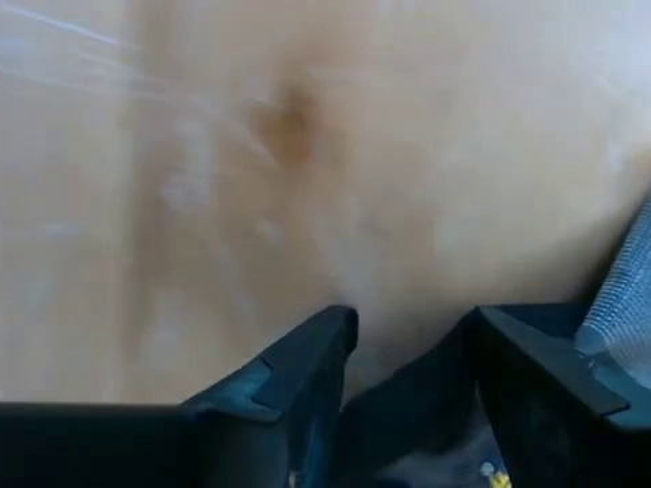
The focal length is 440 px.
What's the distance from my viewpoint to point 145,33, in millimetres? That's 71 mm.
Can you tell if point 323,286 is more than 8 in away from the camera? No.
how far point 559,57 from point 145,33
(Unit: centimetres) About 7 cm, straight-line.
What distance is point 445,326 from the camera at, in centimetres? Looks like 10 cm.
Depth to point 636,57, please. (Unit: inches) Point 636,57 sits about 3 in away.
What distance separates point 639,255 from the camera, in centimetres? About 9 cm from the camera.
